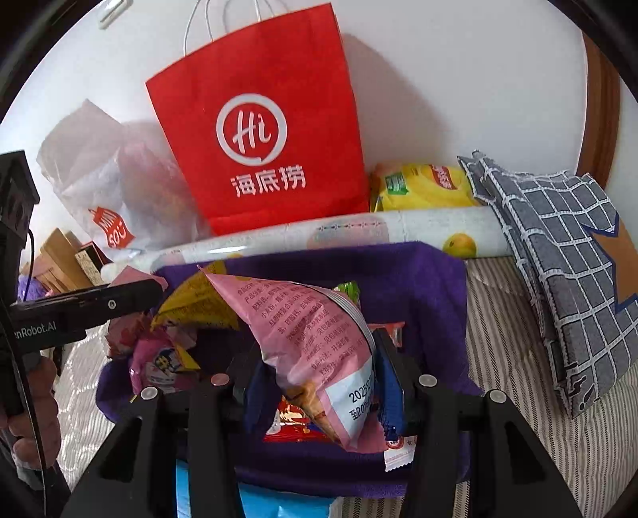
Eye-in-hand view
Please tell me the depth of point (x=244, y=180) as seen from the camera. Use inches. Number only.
10.5
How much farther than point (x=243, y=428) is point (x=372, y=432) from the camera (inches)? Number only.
0.8
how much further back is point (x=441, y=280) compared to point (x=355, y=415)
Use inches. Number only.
4.7
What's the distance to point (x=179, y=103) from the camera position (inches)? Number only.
7.5
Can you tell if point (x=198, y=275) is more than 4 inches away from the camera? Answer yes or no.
Yes
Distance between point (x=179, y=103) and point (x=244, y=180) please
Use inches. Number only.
5.1
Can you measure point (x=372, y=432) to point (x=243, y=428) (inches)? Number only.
2.1
